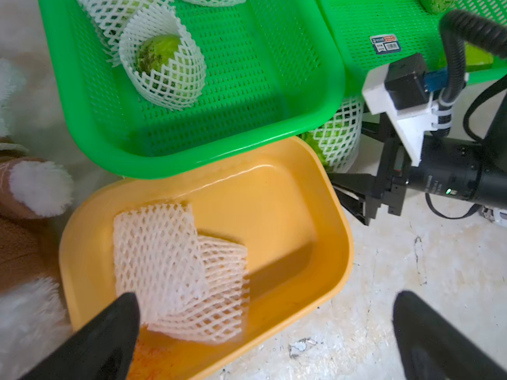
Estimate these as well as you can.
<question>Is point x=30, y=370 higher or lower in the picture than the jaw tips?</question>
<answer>lower</answer>
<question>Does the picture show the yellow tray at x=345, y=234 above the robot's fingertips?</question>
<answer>yes</answer>
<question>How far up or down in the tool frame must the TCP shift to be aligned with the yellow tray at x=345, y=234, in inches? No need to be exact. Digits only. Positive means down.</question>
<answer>4</answer>
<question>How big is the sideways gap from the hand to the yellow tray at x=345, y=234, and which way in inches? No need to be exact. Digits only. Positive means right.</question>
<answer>3</answer>
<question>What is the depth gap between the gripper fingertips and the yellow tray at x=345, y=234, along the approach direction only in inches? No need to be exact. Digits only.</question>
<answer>6</answer>
